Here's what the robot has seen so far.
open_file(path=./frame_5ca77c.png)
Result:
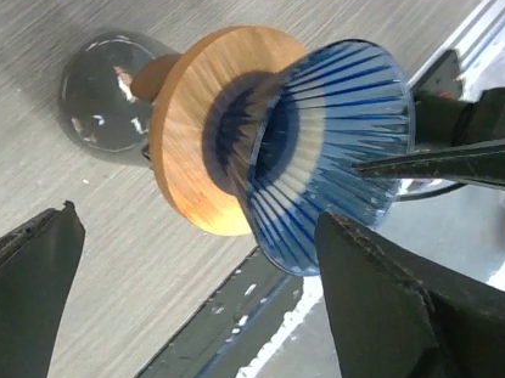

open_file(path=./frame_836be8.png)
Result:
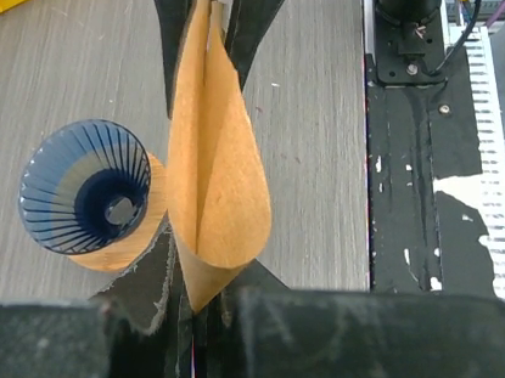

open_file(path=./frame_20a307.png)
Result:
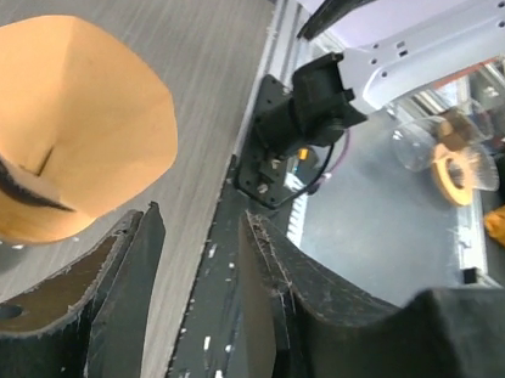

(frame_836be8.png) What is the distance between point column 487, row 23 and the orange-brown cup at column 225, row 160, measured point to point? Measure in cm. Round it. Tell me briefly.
Roughly 55 centimeters in a straight line.
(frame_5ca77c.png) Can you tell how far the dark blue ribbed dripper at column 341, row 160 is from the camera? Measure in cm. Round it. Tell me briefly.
23 centimeters, roughly.
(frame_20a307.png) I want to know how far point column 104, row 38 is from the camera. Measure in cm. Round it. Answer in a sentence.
That's 25 centimeters.
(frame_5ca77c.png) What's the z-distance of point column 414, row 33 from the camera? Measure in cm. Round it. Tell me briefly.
Estimated at 54 centimeters.
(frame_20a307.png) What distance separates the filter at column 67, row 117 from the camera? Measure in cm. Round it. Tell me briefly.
Approximately 27 centimeters.
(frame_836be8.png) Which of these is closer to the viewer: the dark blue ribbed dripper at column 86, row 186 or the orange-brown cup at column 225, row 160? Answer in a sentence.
I'd say the orange-brown cup.
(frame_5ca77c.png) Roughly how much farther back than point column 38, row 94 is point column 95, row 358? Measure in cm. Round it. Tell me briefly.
Around 9 centimeters deeper.
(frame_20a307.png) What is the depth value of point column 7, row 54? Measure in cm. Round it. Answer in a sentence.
I'd estimate 21 centimeters.
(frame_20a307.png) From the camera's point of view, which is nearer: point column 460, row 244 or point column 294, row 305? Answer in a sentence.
That's point column 294, row 305.
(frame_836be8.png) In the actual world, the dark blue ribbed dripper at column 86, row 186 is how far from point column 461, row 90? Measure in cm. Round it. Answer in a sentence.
I'd say 39 centimeters.
